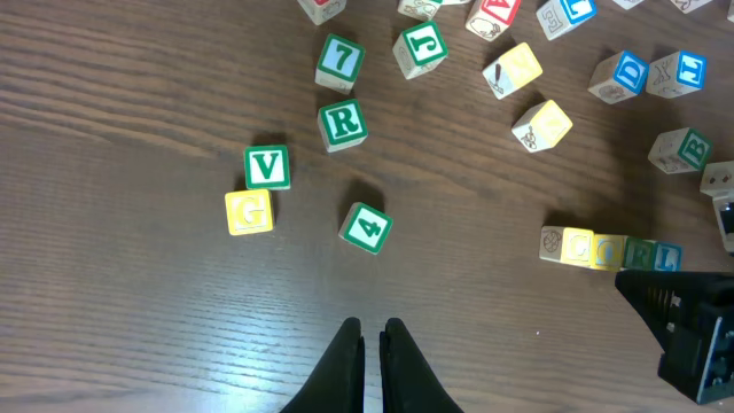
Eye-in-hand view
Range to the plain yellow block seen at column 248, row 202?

26.4 cm.

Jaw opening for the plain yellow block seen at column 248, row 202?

I'd put it at 3.0 cm.

